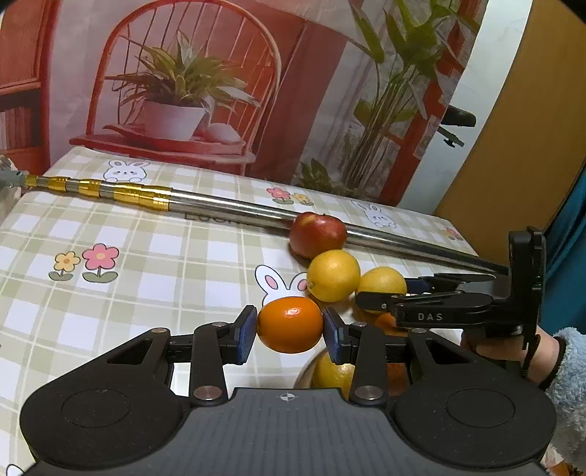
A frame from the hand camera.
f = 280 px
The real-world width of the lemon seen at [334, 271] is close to 5.7 cm.
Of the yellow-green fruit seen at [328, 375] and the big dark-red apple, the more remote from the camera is the big dark-red apple.
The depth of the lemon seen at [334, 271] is 27.3 cm.
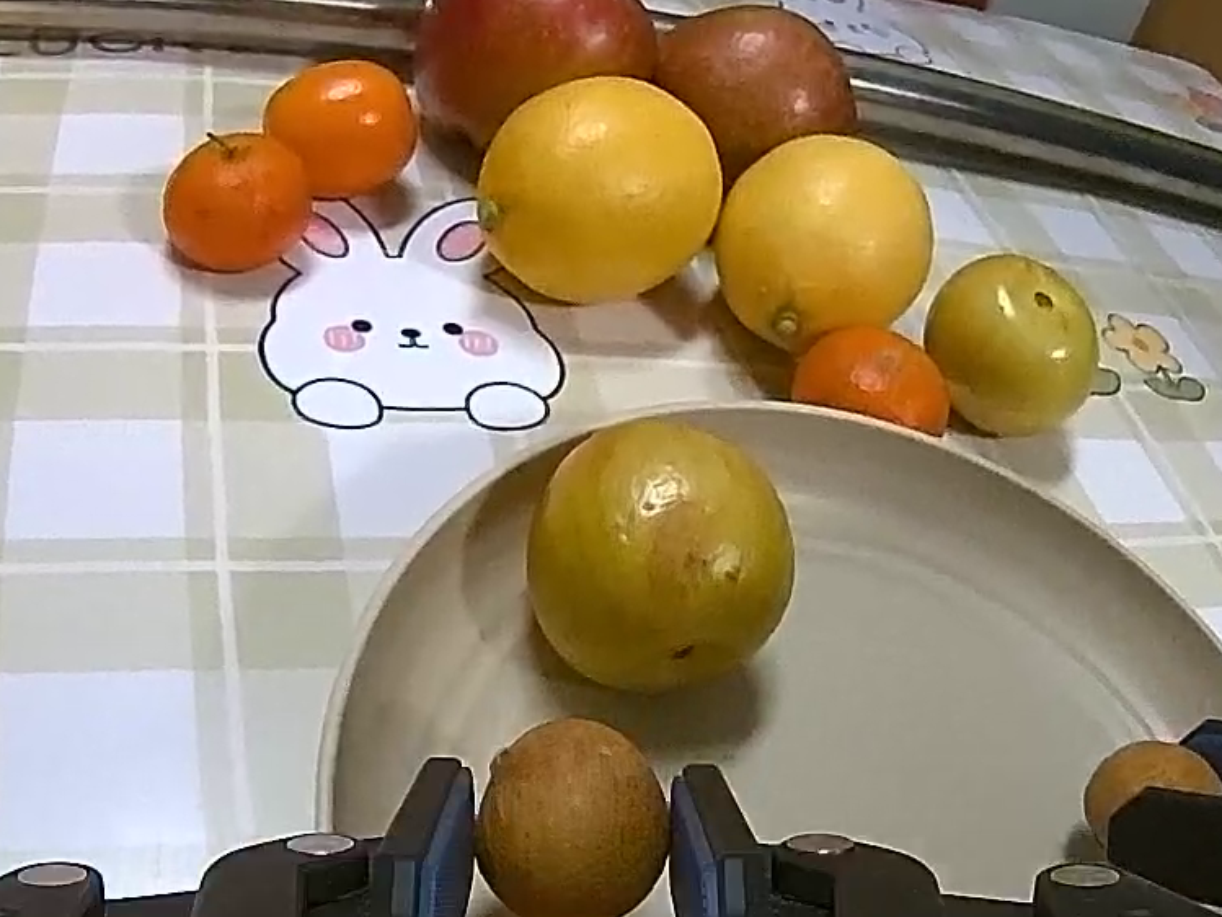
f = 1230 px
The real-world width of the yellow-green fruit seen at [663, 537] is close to 4.5 cm.
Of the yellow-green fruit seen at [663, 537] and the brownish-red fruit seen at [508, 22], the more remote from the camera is the brownish-red fruit.
